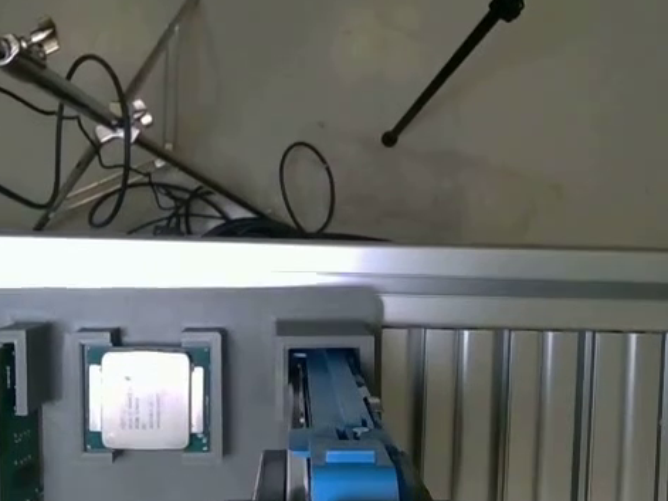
Along the camera's viewing axis, the square processor chip at pixel 145,399 is two hundred thirty-one millimetres out.
Going straight from the spot at pixel 27,373 to the square processor chip at pixel 145,399 covers fifty millimetres.
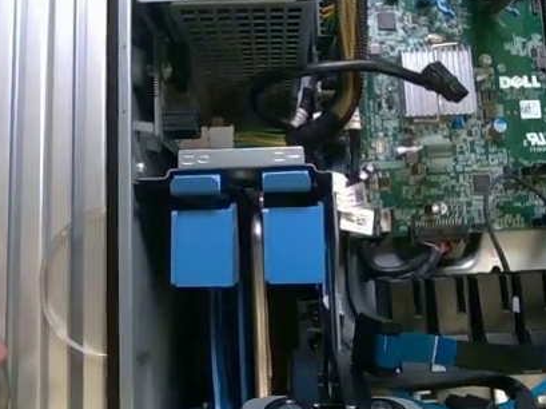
Along the camera's viewing axis, the disk at pixel 295,242 is one hundred eighty-five millimetres out.
Going straight from the disk at pixel 295,242 to the spot at pixel 298,90 covers one hundred fifty-four millimetres.
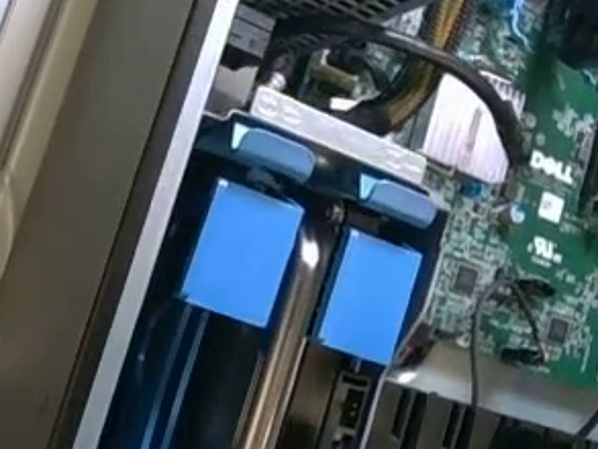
Along the camera's viewing axis, the spot at pixel 541,182 is three hundred seventy-seven millimetres out.
Going straight from the disk at pixel 233,256 to the case side wall at pixel 152,135 covers thirty-two millimetres.
